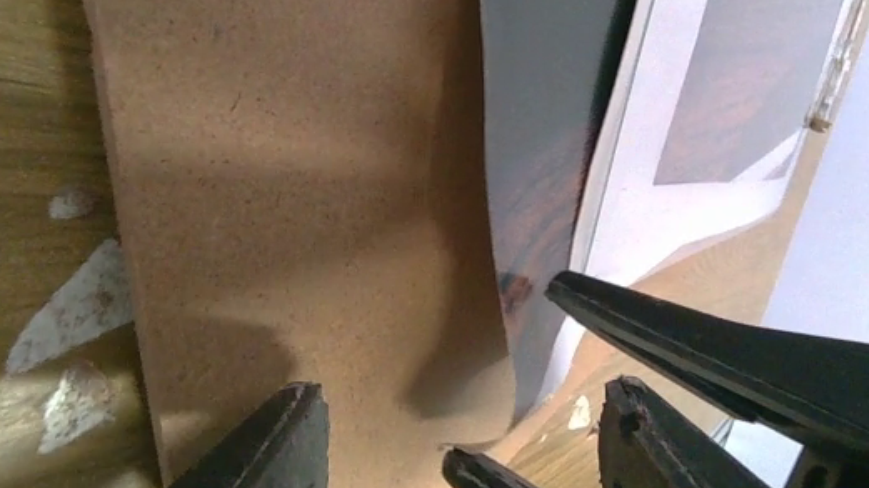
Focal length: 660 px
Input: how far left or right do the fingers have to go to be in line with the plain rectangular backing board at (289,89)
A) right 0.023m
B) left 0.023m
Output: B
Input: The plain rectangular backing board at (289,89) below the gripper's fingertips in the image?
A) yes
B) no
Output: B
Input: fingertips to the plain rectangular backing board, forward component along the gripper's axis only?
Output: 0.011m
